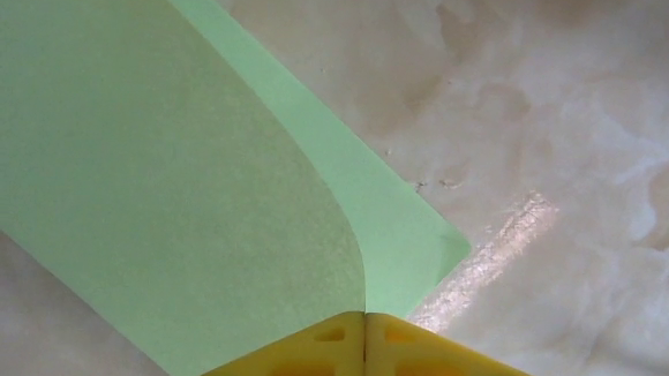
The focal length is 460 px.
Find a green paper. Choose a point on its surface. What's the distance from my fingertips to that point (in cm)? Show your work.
Where the fingertips would meet: pixel (365, 336), depth ~ 9.4 cm
Green paper: pixel (205, 204), depth ~ 14.0 cm
Ahead = object depth - fingertip depth = 14.0 - 9.4 = 4.6 cm
Right of the fingertips ~ -4.9 cm
Down from the fingertips ~ -2.4 cm
Total distance = sqrt(ahead**2 + right**2 + down**2) = sqrt(4.6**2 + (-4.9)**2 + (-2.4)**2) = 7.1 cm
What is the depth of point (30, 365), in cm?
14.5
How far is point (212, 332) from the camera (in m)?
0.145
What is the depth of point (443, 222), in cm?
15.1
